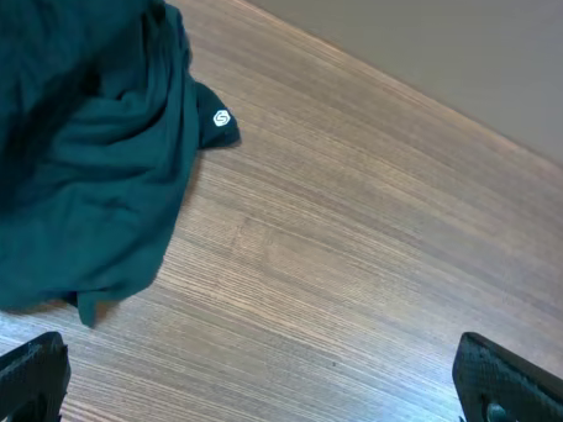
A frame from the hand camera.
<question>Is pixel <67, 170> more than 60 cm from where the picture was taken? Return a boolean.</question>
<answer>False</answer>
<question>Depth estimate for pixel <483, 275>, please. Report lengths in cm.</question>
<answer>51.0 cm.</answer>
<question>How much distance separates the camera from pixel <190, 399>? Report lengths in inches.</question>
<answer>14.2 in.</answer>
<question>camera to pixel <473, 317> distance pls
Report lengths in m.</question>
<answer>0.486 m.</answer>
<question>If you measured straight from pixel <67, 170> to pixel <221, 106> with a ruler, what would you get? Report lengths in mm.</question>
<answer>178 mm.</answer>
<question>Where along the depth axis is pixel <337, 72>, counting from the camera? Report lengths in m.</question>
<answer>0.542 m.</answer>
